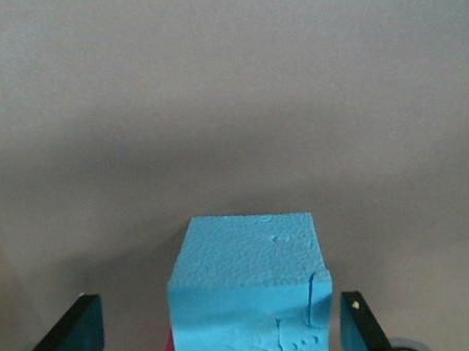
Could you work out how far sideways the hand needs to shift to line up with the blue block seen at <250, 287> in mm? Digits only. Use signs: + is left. -11
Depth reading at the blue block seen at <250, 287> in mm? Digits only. 139
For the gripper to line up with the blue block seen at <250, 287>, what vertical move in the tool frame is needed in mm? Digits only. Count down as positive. -15
